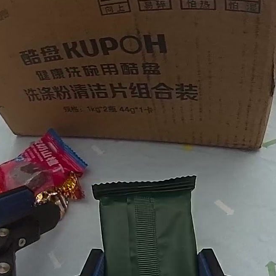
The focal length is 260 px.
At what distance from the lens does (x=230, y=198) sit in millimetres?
159

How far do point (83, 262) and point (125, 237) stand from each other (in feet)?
0.188

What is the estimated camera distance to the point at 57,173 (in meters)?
0.185

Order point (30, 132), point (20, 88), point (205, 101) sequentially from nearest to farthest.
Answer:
point (205, 101), point (20, 88), point (30, 132)

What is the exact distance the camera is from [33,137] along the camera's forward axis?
245 millimetres

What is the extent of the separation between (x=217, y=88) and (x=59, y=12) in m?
0.102

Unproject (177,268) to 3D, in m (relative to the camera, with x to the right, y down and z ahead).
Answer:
(0.017, 0.054, 0.099)

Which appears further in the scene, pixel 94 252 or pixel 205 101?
pixel 205 101

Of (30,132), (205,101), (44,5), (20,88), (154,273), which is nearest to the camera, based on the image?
(154,273)

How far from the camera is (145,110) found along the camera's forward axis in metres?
0.180

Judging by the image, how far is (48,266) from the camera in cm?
14.8

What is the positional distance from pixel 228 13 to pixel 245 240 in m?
0.126

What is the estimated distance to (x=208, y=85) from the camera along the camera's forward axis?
0.150m

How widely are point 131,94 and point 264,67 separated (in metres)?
0.086

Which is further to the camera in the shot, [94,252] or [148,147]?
[148,147]

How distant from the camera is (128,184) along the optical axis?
0.123 meters

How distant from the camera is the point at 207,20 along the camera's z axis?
0.120m

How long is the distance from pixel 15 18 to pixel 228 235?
19.0 centimetres

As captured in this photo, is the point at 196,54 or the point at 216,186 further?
the point at 216,186

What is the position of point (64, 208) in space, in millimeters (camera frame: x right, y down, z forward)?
(-52, 48, 173)

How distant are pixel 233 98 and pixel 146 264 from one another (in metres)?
0.108

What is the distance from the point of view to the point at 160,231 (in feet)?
0.360

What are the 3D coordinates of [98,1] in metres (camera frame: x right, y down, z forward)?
(-0.021, -0.074, 0.126)
